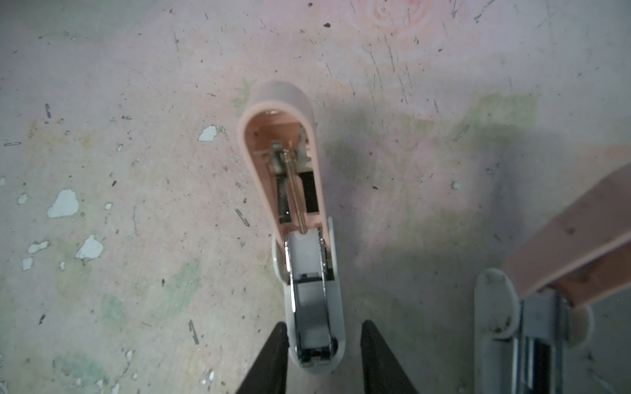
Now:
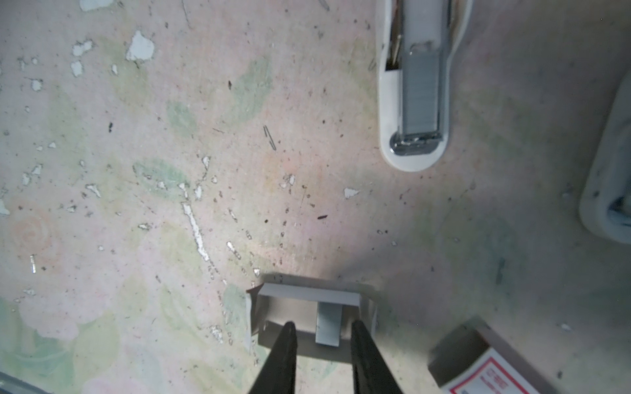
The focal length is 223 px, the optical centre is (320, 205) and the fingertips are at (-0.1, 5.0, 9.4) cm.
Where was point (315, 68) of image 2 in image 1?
[237, 270]
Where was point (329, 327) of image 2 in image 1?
out of view
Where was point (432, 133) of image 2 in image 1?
[326, 348]
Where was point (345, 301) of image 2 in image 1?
out of view
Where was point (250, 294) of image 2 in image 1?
out of view
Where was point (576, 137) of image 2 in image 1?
[455, 333]
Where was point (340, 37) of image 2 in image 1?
[258, 246]
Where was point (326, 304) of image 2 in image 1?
out of view
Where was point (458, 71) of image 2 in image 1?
[352, 275]
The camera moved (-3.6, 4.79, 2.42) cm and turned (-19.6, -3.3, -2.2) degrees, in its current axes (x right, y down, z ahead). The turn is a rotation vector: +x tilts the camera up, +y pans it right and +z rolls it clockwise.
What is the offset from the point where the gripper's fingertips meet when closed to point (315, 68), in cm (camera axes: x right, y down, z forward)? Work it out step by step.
Match in image 1: (237, 270)
Lens distortion: small, but non-square pixels can throw off triangulation
Depth ≈ 10.3 cm
Right of the camera ≈ -0.2 cm
Down from the camera ≈ -6.0 cm
From the fingertips = (right, down, depth) − fingertips = (-0.2, -6.0, 10.3) − (-0.1, 5.0, 9.4) = (-0.1, -11.0, 0.9) cm
Between the fingers? no
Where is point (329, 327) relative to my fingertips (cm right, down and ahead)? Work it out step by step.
Match in image 1: out of view, so can't triangulate
Depth ≈ 11.1 cm
Right of the camera ≈ 0.4 cm
Down from the camera ≈ 5.7 cm
From the fingertips = (right, down, depth) − fingertips = (0.4, 5.7, 11.1) − (-0.1, 5.0, 9.4) = (0.5, 0.7, 1.7) cm
Between the fingers? maybe
